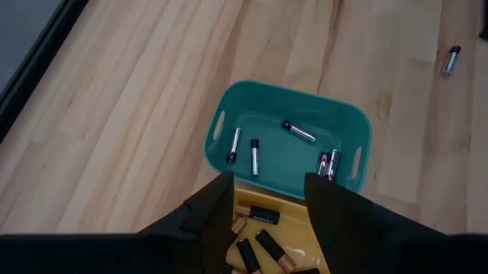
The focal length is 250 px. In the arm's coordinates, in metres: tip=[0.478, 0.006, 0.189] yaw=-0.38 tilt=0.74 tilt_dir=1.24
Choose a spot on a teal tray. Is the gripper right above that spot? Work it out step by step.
Teal tray: pixel (347, 129)
Going straight down, the gripper lands at: (263, 215)
Offset right in the image ≈ 0.094 m
Offset up in the image ≈ 0.088 m
Image right, in the arm's axes = (cos(yaw), sin(yaw)) = (cos(-0.38), sin(-0.38)) = (0.929, -0.371)
Image up, in the arm's axes = (-sin(yaw), cos(yaw)) = (0.371, 0.929)
Move = offset right × image right + offset up × image up = 0.094 × (0.929, -0.371) + 0.088 × (0.371, 0.929) = (0.120, 0.047) m
Goal = tip + move = (0.478, 0.006) + (0.120, 0.047) = (0.598, 0.053) m
Distance to move = √(0.120² + 0.047²) = 0.129 m
Lined up (within 0.02 m)? 0.129 ≥ 0.02, so no
